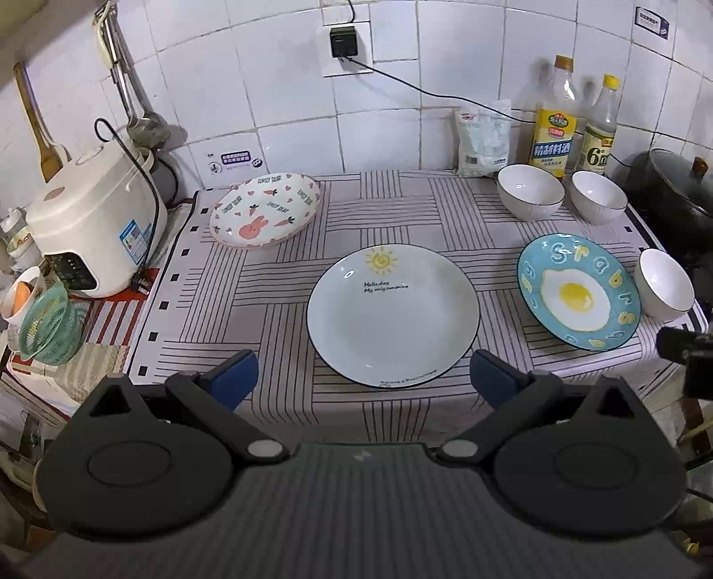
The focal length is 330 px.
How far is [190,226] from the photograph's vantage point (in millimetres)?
569

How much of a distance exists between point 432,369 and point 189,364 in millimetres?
307

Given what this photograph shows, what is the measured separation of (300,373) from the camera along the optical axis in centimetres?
37.4

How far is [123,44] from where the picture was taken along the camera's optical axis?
14.48 inches

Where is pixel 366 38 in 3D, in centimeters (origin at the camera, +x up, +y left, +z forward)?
(39.0, -1.1, 43.4)

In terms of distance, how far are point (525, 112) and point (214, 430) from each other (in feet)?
2.248

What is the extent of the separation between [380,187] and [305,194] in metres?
0.135

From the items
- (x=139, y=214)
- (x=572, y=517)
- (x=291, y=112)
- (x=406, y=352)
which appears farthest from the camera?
(x=291, y=112)

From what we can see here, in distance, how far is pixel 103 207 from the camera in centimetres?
38.3

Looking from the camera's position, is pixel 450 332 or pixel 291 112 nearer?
pixel 450 332

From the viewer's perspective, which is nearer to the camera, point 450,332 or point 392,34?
point 450,332

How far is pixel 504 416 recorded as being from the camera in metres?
0.070

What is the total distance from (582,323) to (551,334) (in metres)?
0.052

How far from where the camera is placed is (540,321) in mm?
347

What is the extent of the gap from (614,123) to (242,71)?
686 mm

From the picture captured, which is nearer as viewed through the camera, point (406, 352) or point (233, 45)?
point (406, 352)

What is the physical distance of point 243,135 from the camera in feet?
1.836

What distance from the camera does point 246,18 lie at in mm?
390

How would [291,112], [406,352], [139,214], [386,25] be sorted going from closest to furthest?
[406,352], [386,25], [139,214], [291,112]

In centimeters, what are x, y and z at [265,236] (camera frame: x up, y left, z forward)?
(7.1, 15.3, 52.8)

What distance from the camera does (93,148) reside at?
438mm

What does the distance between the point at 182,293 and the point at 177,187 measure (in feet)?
0.956

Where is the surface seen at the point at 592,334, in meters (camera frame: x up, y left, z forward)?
(-0.070, -0.302, 0.351)
